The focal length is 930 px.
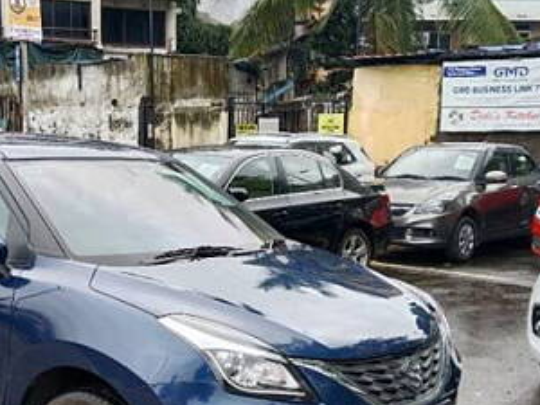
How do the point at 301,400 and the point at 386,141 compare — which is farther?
the point at 386,141

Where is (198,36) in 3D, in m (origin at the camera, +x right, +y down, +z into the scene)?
(-2.55, -5.84, 33.47)

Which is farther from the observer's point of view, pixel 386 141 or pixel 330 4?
pixel 330 4

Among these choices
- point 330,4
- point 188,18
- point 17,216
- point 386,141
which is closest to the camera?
point 17,216

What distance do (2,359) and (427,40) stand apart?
30586mm

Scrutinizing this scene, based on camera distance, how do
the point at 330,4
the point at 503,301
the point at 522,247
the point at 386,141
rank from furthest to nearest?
the point at 330,4, the point at 386,141, the point at 522,247, the point at 503,301

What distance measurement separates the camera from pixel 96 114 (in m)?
19.3

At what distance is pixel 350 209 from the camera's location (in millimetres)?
10161

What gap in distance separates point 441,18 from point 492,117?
7525 millimetres

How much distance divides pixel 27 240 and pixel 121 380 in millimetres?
900

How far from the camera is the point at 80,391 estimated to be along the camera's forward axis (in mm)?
3504

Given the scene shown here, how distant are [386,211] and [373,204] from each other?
1.04ft

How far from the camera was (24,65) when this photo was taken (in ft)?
61.4

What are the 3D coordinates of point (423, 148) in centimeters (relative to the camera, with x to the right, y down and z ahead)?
(211, -73, 1335)

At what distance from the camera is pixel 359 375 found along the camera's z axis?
3.44 metres

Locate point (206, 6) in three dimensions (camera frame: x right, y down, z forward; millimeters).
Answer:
(-2300, -6935, 33645)

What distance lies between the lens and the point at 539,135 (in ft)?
56.9

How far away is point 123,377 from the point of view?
3312 millimetres

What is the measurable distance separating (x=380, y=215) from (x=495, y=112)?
25.3 feet

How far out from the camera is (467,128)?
18.0 metres

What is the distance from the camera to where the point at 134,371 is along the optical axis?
10.8 feet

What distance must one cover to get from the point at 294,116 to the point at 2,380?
17.9 meters
